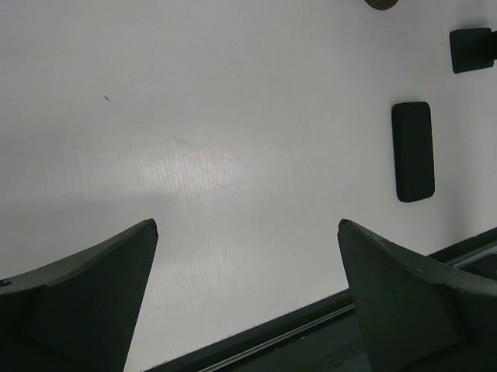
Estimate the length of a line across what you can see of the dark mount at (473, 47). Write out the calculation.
Real span ≈ 6.8 cm
Edge pixels: (472, 29), (476, 70)
Span in the image = √((476 - 472)² + (70 - 29)²) = 41 px
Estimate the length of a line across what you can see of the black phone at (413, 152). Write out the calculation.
Real span ≈ 15.0 cm
Edge pixels: (410, 102), (416, 200)
Span in the image = √((416 - 410)² + (200 - 102)²) = 98 px
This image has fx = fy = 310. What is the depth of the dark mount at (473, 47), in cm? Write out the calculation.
Depth = focal length × real span / span in the image = 310 × 6.8 / 41 = 51.4 cm
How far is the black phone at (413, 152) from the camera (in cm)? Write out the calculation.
Depth = focal length × real span / span in the image = 310 × 15.0 / 98 = 47.4 cm
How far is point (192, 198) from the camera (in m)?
0.319
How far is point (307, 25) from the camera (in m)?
0.374
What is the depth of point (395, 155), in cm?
45.5
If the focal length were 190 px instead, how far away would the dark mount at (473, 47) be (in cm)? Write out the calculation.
Depth = focal length × real span / span in the image = 190 × 6.8 / 41 = 31.5 cm
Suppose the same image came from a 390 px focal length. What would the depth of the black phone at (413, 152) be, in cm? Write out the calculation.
Depth = focal length × real span / span in the image = 390 × 15.0 / 98 = 59.7 cm
